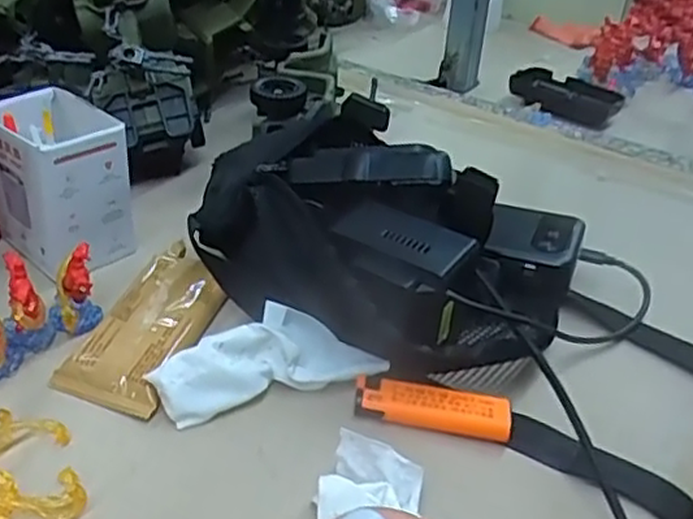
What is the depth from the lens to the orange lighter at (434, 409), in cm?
38.7
